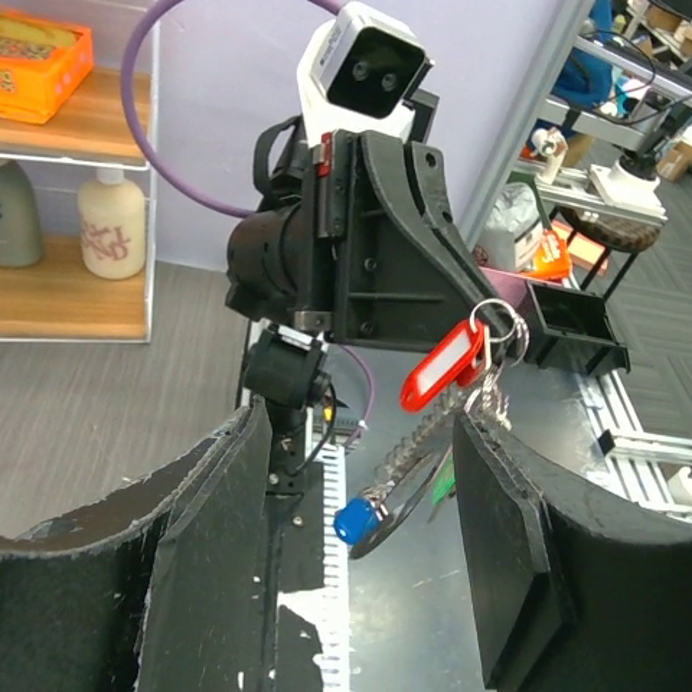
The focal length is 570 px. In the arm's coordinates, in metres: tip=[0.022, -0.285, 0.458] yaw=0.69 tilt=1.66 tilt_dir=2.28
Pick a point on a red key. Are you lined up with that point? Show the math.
Red key: at (453, 359)
Where the gripper would land if lowered straight down: below the image
Offset right in the image ≈ 0.045 m
Offset up in the image ≈ 0.061 m
Image right, in the arm's axes = (cos(yaw), sin(yaw)) = (cos(0.69), sin(0.69)) = (0.771, 0.637)
Image up, in the arm's axes = (-sin(yaw), cos(yaw)) = (-0.637, 0.771)
Move = offset right × image right + offset up × image up = 0.045 × (0.771, 0.637) + 0.061 × (-0.637, 0.771) = (-0.004, 0.076) m
Goal = tip + move = (0.022, -0.285) + (-0.004, 0.076) = (0.018, -0.209) m
Distance to move = √((-0.004)² + 0.076²) = 0.076 m
Lined up (within 0.02 m)? 0.076 ≥ 0.02, so no
